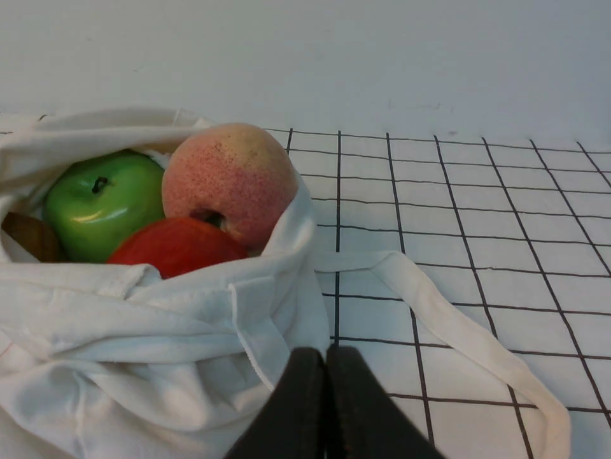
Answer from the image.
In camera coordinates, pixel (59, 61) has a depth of 54.5 centimeters.
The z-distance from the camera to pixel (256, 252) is 33.1 centimeters.
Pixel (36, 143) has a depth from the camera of 31.5 centimeters.
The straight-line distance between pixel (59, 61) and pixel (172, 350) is 39.6 centimeters.
